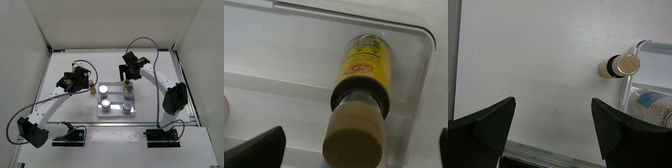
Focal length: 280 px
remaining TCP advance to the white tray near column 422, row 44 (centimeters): 12.1
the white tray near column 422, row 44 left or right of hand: right
